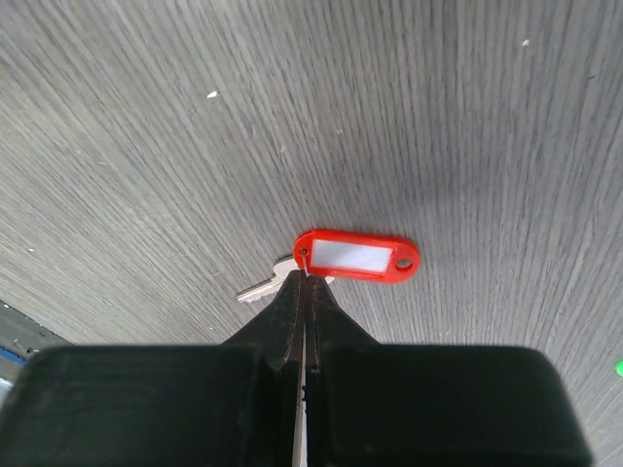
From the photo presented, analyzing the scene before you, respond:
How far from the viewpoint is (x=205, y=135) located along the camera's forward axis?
0.373 feet

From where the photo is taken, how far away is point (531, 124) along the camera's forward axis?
0.102 metres

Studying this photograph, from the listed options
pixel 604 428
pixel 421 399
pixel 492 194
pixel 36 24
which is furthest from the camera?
pixel 604 428

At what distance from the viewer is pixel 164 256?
0.535 ft

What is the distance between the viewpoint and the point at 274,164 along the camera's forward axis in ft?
0.394

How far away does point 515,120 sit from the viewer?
10.2 centimetres

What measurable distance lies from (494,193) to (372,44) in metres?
0.064

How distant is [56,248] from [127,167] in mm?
70

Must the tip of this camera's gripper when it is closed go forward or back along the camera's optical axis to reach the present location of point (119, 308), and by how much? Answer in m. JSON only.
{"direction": "forward", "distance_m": 0.054}

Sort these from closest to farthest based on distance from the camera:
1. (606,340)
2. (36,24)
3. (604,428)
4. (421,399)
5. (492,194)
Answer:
(421,399), (36,24), (492,194), (606,340), (604,428)

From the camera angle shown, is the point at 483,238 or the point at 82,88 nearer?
the point at 82,88

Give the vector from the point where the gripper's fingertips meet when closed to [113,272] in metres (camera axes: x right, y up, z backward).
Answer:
(-0.090, -0.001, -0.027)

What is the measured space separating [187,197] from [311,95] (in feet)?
0.196

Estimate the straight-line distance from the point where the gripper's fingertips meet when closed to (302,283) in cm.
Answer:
2.3

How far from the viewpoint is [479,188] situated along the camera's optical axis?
121 mm

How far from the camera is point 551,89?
0.311ft

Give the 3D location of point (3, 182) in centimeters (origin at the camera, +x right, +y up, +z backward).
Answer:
(-11.1, 1.8, -13.5)

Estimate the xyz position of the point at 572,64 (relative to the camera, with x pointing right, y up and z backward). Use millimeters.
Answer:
(62, 40, -90)

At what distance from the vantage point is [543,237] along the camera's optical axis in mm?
137

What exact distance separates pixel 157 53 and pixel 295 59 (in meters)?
0.035

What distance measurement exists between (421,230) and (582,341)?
127 mm

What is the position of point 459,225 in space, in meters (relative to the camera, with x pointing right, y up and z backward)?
(0.052, 0.003, -0.135)

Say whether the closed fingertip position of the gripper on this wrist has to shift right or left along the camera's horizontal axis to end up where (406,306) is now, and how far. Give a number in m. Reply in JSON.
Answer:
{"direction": "right", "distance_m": 0.047}

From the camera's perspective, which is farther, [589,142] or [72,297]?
[72,297]

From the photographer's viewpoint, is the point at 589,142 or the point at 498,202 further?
the point at 498,202

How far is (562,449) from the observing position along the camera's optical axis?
2.9cm

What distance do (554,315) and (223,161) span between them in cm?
16.4
